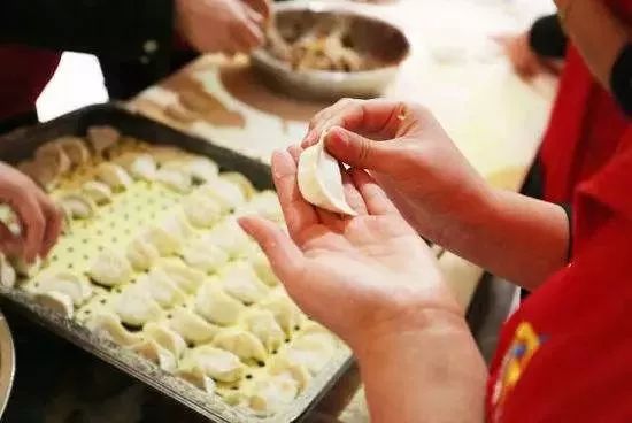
The distance between the lens and the dumpling on tray at (214, 363) is 122.2 cm.
Taking depth into account, the dumpling wrapper at (322, 179) and the dumpling on tray at (214, 363) are 26.6 cm apart.
Measured across, the dumpling wrapper at (322, 179) comes to 3.6 cm.
